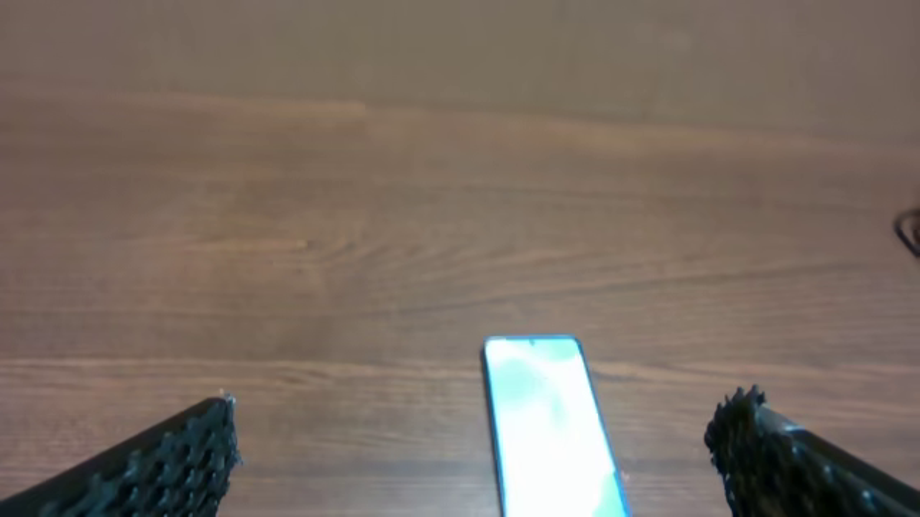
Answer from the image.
In which lateral direction, left or right, does the phone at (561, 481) sit relative to the gripper?
Right.

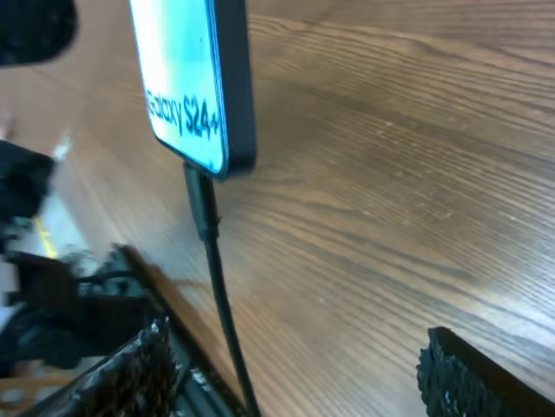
In which lateral direction, left or right, does the phone at (190, 30) sit relative to the gripper?
Left.

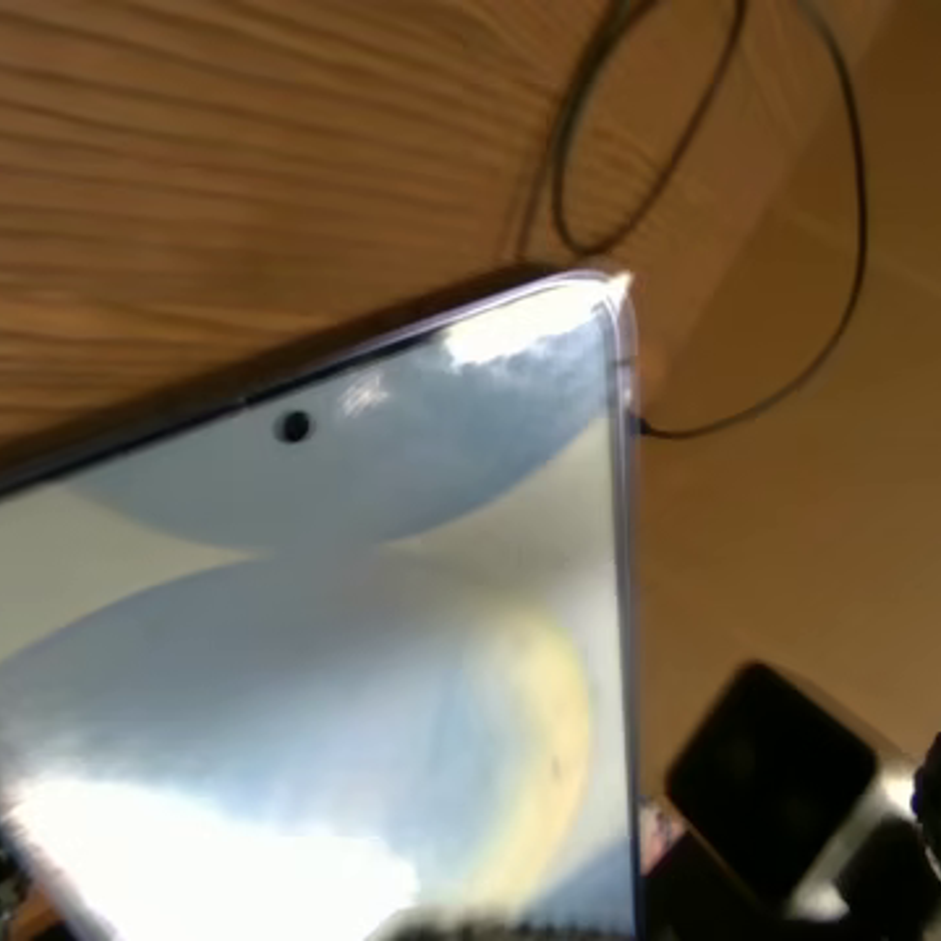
In which lateral direction, left or right, does the phone sit relative to the gripper?
Left.

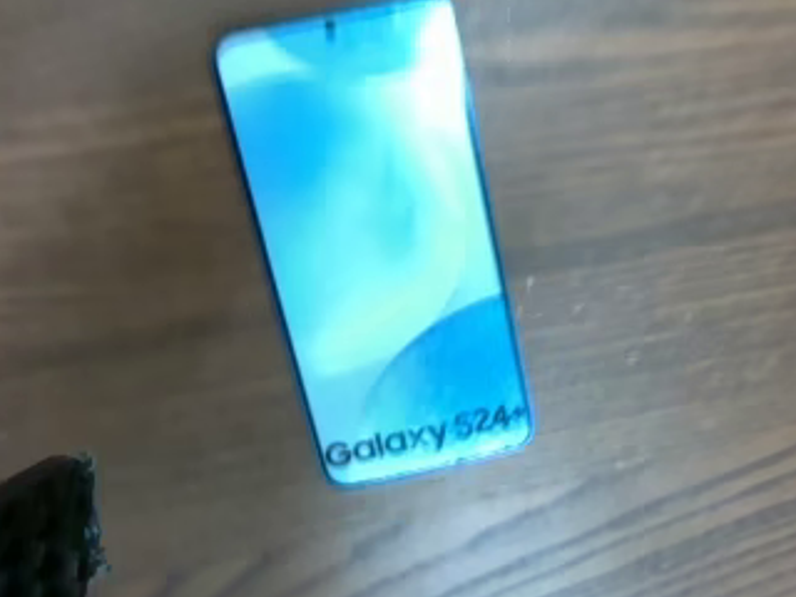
In which lateral direction, left or right, does the phone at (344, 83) sit relative to the gripper?
Left.

